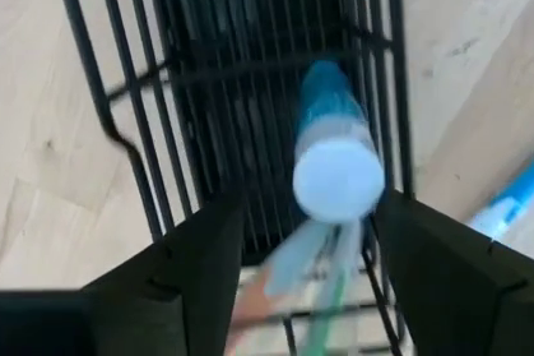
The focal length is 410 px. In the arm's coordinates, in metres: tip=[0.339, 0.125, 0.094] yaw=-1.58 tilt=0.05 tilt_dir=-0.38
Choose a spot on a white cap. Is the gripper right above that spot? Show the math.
White cap: at (338, 179)
Where the gripper would land: (289, 118)
Error right in the picture ≈ 0.005 m
Error up in the picture ≈ 0.013 m, ignoring height (the point only appears below the landing spot because of the viewpoint)
Picture right, in the arm's axes = (cos(yaw), sin(yaw)) = (cos(-1.58), sin(-1.58)) = (-0.009, -1.000)
Picture up, in the arm's axes = (-sin(yaw), cos(yaw)) = (1.000, -0.009)
Move = error right × picture right + error up × picture up = 0.005 × (-0.009, -1.000) + 0.013 × (1.000, -0.009) = (0.013, -0.005) m
Target = tip + move = (0.339, 0.125) + (0.013, -0.005) = (0.352, 0.120) m
Distance to move = √(0.013² + (-0.005)²) = 0.014 m
Lined up (within 0.02 m)? 0.014 < 0.02, so yes
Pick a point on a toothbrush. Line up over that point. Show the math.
Toothbrush: at (493, 220)
Where the gripper would land: (289, 118)
Error right in the picture ≈ 0.101 m
Error up in the picture ≈ -0.053 m
Picture right, in the arm's axes = (cos(yaw), sin(yaw)) = (cos(-1.58), sin(-1.58)) = (-0.009, -1.000)
Picture up, in the arm's axes = (-sin(yaw), cos(yaw)) = (1.000, -0.009)
Move = error right × picture right + error up × picture up = 0.101 × (-0.009, -1.000) + (-0.053) × (1.000, -0.009) = (-0.054, -0.101) m
Target = tip + move = (0.339, 0.125) + (-0.054, -0.101) = (0.285, 0.024) m
Distance to move = √((-0.054)² + (-0.101)²) = 0.115 m
Lined up before the move (within 0.02 m)? 0.115 ≥ 0.02, so no
